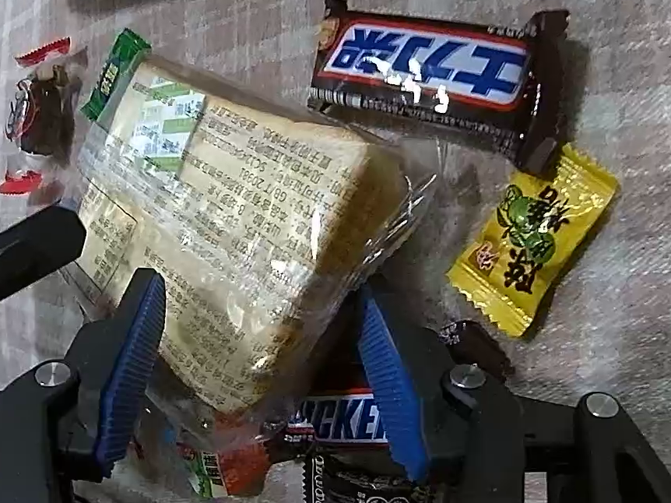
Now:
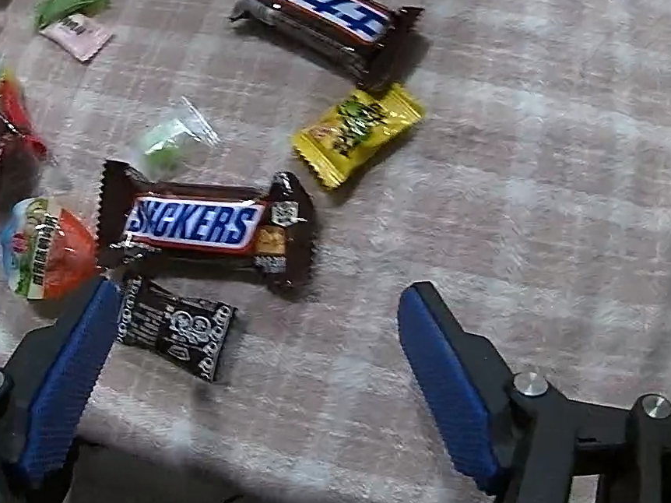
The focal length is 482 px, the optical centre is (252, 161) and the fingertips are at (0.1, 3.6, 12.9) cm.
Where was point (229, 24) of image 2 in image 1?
[313, 117]
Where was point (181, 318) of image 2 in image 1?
out of view
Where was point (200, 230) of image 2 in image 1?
[367, 428]
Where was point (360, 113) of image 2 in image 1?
[530, 216]
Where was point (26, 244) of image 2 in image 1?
[190, 452]
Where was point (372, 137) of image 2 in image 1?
[556, 251]
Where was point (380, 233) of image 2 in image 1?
[589, 361]
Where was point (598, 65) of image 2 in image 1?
out of view
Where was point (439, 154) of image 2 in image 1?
[646, 228]
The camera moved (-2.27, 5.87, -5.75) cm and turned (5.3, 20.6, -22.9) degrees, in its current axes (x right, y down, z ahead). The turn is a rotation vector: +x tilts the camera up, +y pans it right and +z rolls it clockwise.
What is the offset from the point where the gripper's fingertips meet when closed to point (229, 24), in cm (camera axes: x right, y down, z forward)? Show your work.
Same point in image 1: (313, 117)
Lens distortion: small
Without the rotation = (313, 117) rotated by (-5.3, -20.6, 22.9) degrees = (146, 153)
Disparity in y = 153 − 24 = 129 px
Pixels from centre = 153 − 161 = -8 px
Depth = (focal length × move down − pixels from centre × move ahead) ÷ disparity = (482 × 5.87 − (-8) × (-5.75)) ÷ 129 = (2829.34 − 46) ÷ 129 = 2783.34 ÷ 129 = 21.6 cm
Right of the camera ≈ -1.1 cm
Down from the camera ≈ -6.3 cm
From the fingertips = (right, down, depth) − fingertips = (-1.1, -6.3, 21.6) − (0.1, 3.6, 12.9) = (-1.2, -9.9, 8.7) cm
Is that point where the fingertips would close? no
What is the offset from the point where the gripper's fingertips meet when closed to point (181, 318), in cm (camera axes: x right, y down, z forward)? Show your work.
Same point in image 1: out of view, so can't triangulate
Depth by eye ≈ 16.1 cm
Right of the camera ≈ -2.5 cm
Down from the camera ≈ 5.5 cm
From the fingertips = (right, down, depth) − fingertips = (-2.5, 5.5, 16.1) − (0.1, 3.6, 12.9) = (-2.6, 1.9, 3.2) cm
Is that point where the fingertips would close? no
